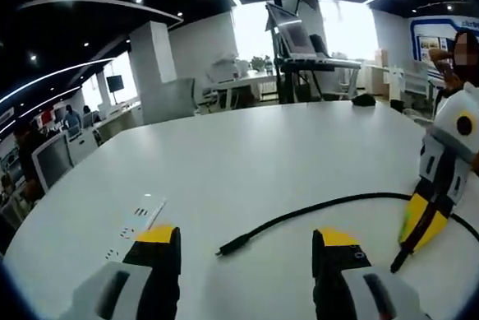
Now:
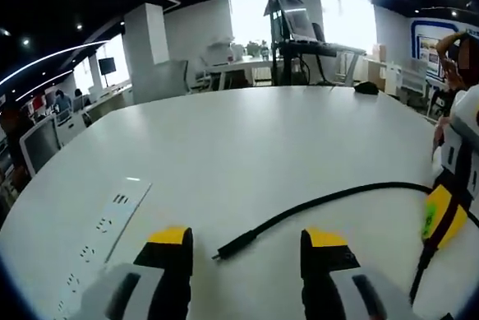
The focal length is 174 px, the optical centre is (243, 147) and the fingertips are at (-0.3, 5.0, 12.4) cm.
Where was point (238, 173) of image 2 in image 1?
[243, 188]
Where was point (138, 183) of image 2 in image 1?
[154, 199]
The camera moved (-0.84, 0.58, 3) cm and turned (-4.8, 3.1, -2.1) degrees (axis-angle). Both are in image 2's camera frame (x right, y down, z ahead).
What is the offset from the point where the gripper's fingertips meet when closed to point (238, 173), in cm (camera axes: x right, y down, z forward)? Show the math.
Match in image 1: (243, 188)
Lens distortion: small
With the camera's turn undone = (243, 188) rotated by (4.8, -3.1, 2.1) degrees = (232, 173)
Parallax in x = 232 - 238 = -6 px, too small to triangulate
Estimated depth ~ 19.4 cm
Right of the camera = (x - centre x) * depth / focal length = (238 - 243) * 19.4 / 174 = -0.6 cm
Down from the camera = (y - centre y) * depth / focal length = (173 - 147) * 19.4 / 174 = 2.9 cm
From the fingertips = (right, down, depth) - fingertips = (-0.6, 2.9, 19.4) - (-0.3, 5.0, 12.4) = (-0.3, -2.1, 7.0) cm
Is that point where the fingertips would close? no
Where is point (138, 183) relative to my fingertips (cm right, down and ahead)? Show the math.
Match in image 1: (154, 199)
Lens distortion: too large to triangulate
Estimated depth ~ 19.4 cm
Right of the camera ~ -13.7 cm
Down from the camera ~ 4.8 cm
From the fingertips = (right, down, depth) - fingertips = (-13.7, 4.8, 19.4) - (-0.3, 5.0, 12.4) = (-13.4, -0.2, 7.0) cm
Is that point where the fingertips would close? no
